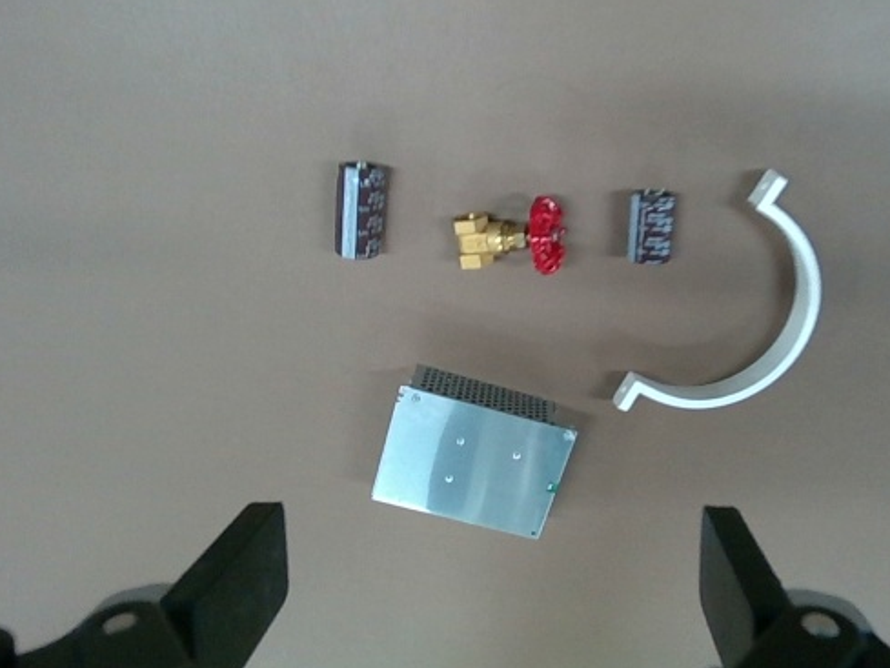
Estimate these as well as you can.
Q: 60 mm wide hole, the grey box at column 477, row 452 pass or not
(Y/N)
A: N
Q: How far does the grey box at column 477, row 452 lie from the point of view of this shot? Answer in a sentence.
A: The grey box at column 477, row 452 has a depth from the camera of 508 mm.
